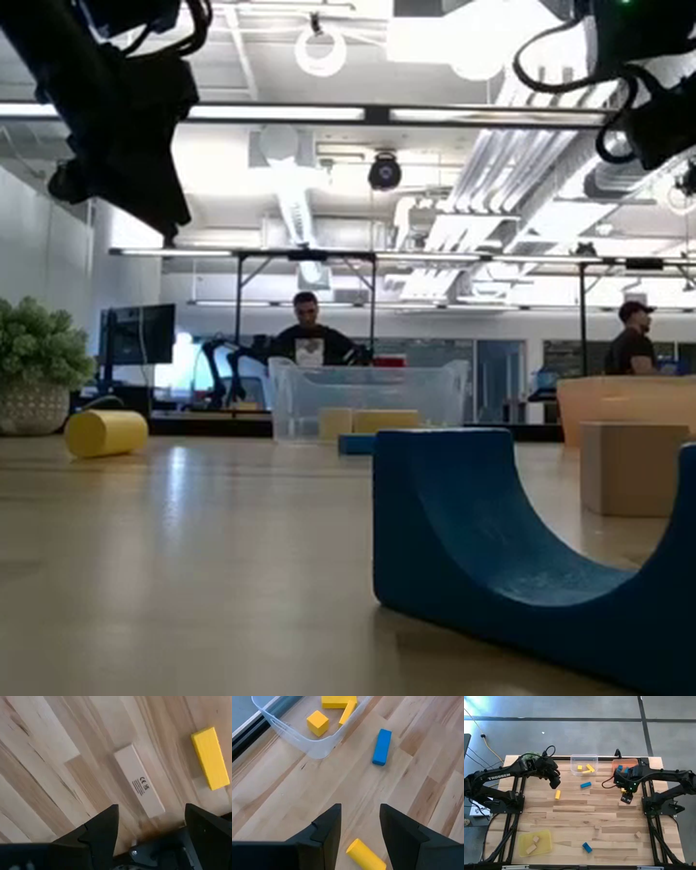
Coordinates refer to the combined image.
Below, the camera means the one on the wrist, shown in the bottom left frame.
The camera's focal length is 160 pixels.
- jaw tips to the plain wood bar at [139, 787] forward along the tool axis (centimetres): 14
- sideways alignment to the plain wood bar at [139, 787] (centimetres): 1 left
